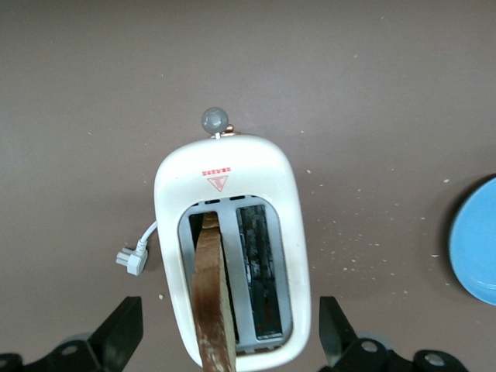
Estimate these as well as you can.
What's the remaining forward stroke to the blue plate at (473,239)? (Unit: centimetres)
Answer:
Still 26.1 centimeters.
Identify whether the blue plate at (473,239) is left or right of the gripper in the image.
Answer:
From what I can see, right.
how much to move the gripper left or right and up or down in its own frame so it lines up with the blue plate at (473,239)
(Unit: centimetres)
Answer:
It's 32.9 centimeters to the right and 3.3 centimeters down.
